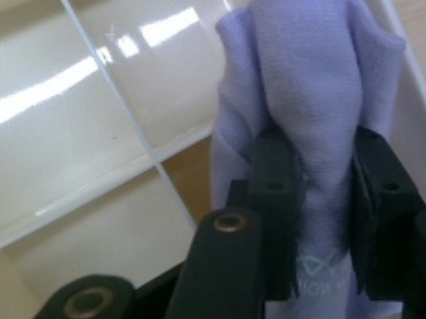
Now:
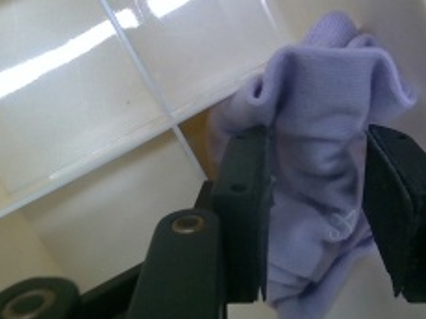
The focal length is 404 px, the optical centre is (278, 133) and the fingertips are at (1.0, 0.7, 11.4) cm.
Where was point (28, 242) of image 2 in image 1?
[11, 284]
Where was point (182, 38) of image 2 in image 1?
[166, 72]
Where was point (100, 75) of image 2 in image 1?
[85, 110]
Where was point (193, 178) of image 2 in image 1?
[178, 215]
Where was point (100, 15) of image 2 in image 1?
[85, 52]
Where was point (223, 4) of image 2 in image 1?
[210, 37]
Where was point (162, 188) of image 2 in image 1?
[148, 225]
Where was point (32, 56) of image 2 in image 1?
[18, 90]
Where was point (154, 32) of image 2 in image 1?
[138, 67]
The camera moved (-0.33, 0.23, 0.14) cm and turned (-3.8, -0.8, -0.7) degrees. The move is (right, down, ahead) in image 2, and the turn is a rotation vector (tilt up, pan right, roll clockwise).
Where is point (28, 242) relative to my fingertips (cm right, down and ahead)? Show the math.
In image 1: (11, 284)
Lens distortion: small
Corrected for the turn = (11, 284) rotated by (3.8, 0.8, 0.7) degrees = (23, 250)
Shift in y = 250 − 242 = 8 px, too small to triangulate
Estimated depth ≈ 12.6 cm
Right of the camera = (x − centre x) × depth / focal length = (28 − 278) × 12.6 / 404 = -7.8 cm
Down from the camera = (y − centre y) × depth / focal length = (242 − 133) × 12.6 / 404 = 3.4 cm
From the fingertips = (right, down, depth) − fingertips = (-7.8, 3.4, 12.6) − (1.0, 0.7, 11.4) = (-8.8, 2.7, 1.2) cm
Is that point where the fingertips would close? no
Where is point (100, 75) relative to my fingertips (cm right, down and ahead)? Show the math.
In image 1: (85, 110)
Lens distortion: small
Corrected for the turn = (85, 110) rotated by (3.8, 0.8, 0.7) degrees = (91, 81)
Shift in x = 91 − 100 = -9 px, too small to triangulate
Estimated depth ≈ 13.6 cm
Right of the camera = (x − centre x) × depth / focal length = (100 − 278) × 13.6 / 404 = -6.0 cm
Down from the camera = (y − centre y) × depth / focal length = (75 − 133) × 13.6 / 404 = -2.0 cm
From the fingertips = (right, down, depth) − fingertips = (-6.0, -2.0, 13.6) − (1.0, 0.7, 11.4) = (-7.0, -2.7, 2.2) cm
Is that point where the fingertips would close? no
